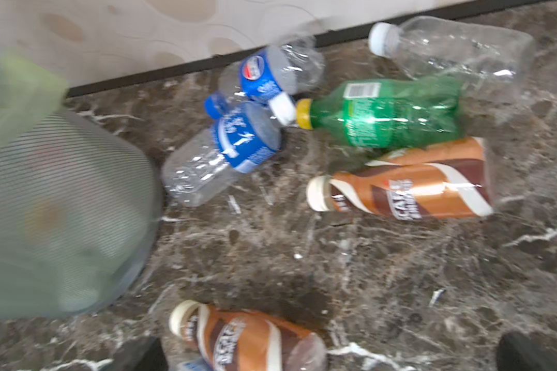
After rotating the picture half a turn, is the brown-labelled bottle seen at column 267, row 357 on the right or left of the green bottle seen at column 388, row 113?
Right
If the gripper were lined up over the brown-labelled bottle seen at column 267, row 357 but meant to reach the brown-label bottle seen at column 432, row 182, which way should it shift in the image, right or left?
Right
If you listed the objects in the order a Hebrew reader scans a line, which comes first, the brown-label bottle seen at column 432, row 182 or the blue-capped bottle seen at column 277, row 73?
The brown-label bottle
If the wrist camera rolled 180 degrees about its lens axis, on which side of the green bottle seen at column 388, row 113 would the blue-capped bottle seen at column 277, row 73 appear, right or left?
Right
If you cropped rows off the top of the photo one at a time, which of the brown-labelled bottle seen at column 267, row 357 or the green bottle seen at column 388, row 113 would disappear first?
The green bottle
